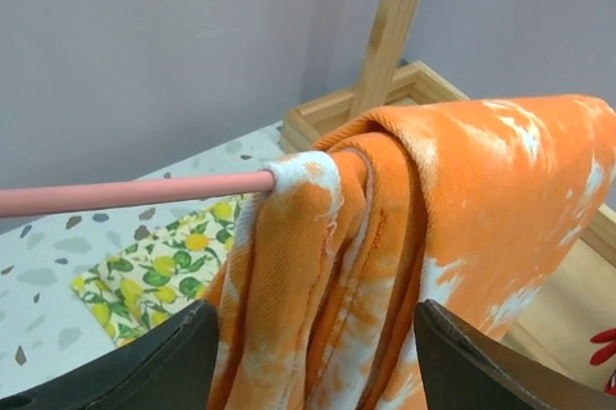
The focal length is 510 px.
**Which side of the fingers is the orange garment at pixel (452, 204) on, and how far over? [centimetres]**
right by 4.0

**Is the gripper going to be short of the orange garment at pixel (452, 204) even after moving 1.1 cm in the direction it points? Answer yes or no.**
Yes.

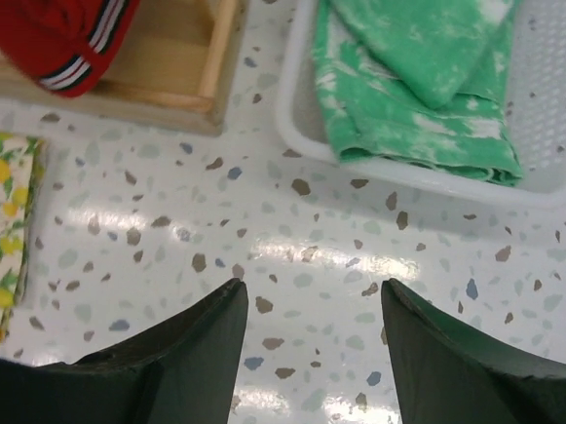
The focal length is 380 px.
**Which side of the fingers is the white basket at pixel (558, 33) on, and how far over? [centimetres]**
right by 23.9

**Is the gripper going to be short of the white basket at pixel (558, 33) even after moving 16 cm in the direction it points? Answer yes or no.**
Yes.

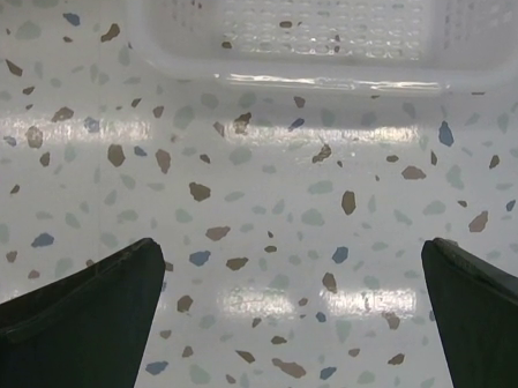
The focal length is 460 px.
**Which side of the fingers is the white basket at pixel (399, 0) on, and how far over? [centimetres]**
right by 9.0

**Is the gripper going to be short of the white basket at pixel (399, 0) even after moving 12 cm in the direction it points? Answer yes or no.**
Yes.

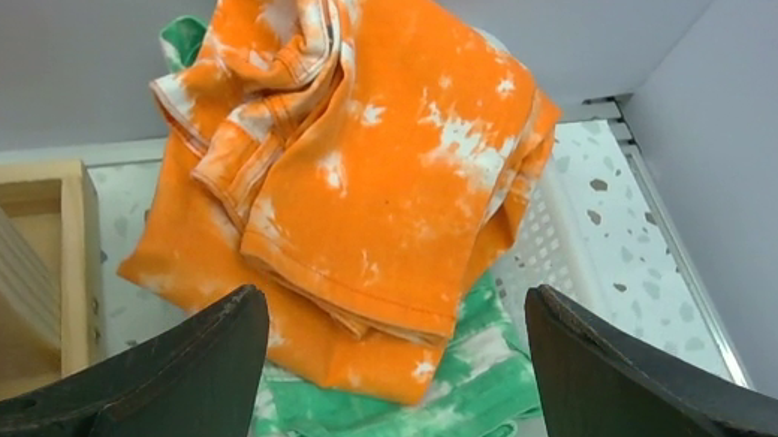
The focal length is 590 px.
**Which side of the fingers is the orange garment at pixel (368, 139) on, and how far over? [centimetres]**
left by 1.9

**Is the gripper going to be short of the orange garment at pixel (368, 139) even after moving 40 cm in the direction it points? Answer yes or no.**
No.

